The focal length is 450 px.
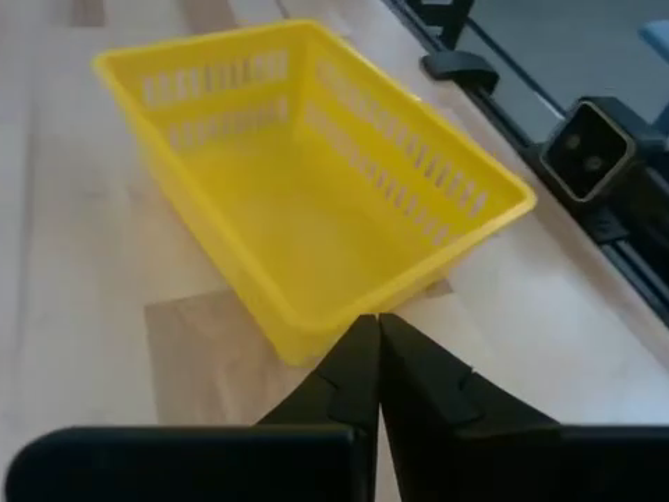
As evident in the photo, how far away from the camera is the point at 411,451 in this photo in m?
0.07

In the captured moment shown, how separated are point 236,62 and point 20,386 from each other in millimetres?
167

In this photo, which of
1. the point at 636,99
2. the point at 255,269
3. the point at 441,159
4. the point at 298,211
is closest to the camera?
the point at 255,269

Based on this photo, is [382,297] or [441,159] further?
[441,159]

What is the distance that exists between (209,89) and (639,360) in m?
0.24

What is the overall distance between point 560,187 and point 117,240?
0.24m

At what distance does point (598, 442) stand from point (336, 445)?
20mm

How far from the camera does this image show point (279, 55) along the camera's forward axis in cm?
23.3

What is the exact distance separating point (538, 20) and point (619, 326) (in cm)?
296.5

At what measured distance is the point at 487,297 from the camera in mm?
213

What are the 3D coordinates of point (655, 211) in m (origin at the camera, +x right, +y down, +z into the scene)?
(0.165, -0.020, 0.228)

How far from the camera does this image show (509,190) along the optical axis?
0.583 ft

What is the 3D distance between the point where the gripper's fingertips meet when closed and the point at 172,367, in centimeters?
9.5

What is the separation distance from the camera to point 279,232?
0.708ft

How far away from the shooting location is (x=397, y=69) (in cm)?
33.9

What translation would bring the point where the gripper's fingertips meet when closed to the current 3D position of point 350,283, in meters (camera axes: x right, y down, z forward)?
(-0.004, -0.005, 0.094)

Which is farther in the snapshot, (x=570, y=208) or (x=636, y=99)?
(x=636, y=99)

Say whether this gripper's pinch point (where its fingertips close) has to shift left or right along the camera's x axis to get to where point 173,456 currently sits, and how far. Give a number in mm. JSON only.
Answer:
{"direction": "left", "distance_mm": 24}

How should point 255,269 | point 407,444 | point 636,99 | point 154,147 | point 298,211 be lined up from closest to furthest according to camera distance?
1. point 407,444
2. point 255,269
3. point 154,147
4. point 298,211
5. point 636,99

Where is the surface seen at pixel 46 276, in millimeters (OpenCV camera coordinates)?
(-116, 10, 182)

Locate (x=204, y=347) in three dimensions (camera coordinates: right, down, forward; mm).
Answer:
(-50, 37, 174)

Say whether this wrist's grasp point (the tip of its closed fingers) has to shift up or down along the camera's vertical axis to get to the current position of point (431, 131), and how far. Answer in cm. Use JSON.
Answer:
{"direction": "up", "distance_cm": 7.3}

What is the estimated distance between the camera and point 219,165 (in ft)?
0.78

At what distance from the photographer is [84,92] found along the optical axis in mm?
260

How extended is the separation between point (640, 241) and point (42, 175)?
0.31 meters

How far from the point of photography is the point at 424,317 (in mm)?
200

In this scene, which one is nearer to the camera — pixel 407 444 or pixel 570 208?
pixel 407 444
